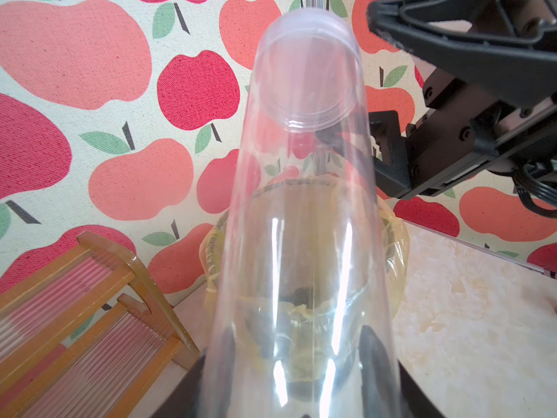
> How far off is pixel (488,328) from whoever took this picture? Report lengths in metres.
0.411 m from the camera.
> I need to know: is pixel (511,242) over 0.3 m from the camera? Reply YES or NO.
YES
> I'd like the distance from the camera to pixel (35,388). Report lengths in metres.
Estimated at 0.314 m.
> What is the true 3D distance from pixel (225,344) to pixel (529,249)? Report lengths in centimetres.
Estimated: 79.0 cm.
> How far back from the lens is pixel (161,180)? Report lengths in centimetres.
Looks like 49.9 cm.
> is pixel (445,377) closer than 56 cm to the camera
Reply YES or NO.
YES
